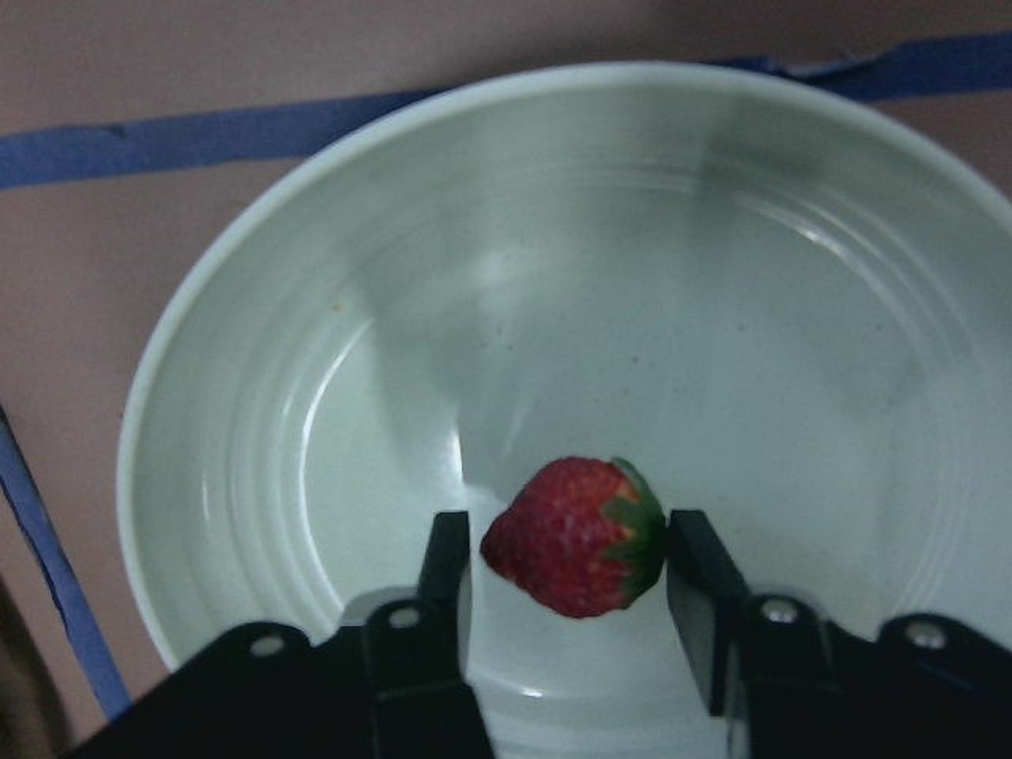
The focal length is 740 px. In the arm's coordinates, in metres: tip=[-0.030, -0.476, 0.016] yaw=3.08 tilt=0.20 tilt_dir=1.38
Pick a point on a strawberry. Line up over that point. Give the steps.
Strawberry: at (577, 538)
Spot straight below the gripper: (571, 556)
Gap right in the image ≈ 0.000 m
Gap up in the image ≈ 0.016 m
Image right, in the arm's axes = (cos(yaw), sin(yaw)) = (cos(3.08), sin(3.08)) = (-0.998, 0.062)
Image up, in the arm's axes = (-sin(yaw), cos(yaw)) = (-0.062, -0.998)
Move = gap right * image right + gap up * image up = 0.000 * (-0.998, 0.062) + 0.016 * (-0.062, -0.998) = (-0.001, -0.016) m
New position = tip + move = (-0.030, -0.476) + (-0.001, -0.016) = (-0.031, -0.492) m
Distance to move = sqrt((-0.001)^2 + (-0.016)^2) = 0.016 m
Lined up before moving (within 0.02 m)? 0.016 < 0.02, so yes
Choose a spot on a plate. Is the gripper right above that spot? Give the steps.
Plate: at (718, 277)
Spot straight below the gripper: (571, 556)
Gap right in the image ≈ 0.027 m
Gap up in the image ≈ 0.060 m
Image right, in the arm's axes = (cos(yaw), sin(yaw)) = (cos(3.08), sin(3.08)) = (-0.998, 0.062)
Image up, in the arm's axes = (-sin(yaw), cos(yaw)) = (-0.062, -0.998)
Move = gap right * image right + gap up * image up = 0.027 * (-0.998, 0.062) + 0.060 * (-0.062, -0.998) = (-0.031, -0.058) m
New position = tip + move = (-0.030, -0.476) + (-0.031, -0.058) = (-0.061, -0.534) m
Distance to move = sqrt((-0.031)^2 + (-0.058)^2) = 0.066 m
Lined up (within 0.02 m)? 0.066 >= 0.02, so no
